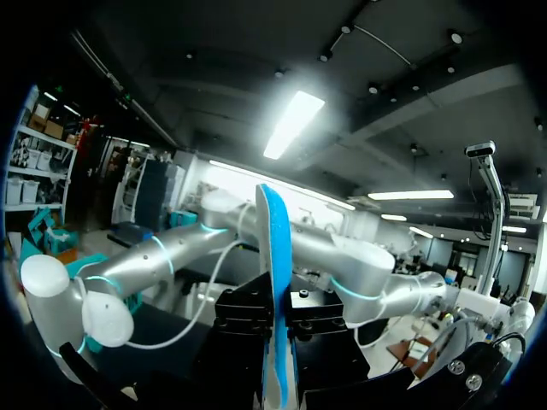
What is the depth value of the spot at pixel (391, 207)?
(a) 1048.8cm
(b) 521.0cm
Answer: b
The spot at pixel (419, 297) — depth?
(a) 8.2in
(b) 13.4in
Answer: b
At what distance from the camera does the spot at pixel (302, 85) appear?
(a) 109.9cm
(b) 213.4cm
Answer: b
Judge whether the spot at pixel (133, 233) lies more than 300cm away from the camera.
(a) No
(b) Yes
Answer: a
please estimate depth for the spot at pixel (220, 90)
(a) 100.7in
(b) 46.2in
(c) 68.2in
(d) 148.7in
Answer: a
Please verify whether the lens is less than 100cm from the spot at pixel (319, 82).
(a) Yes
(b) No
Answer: b
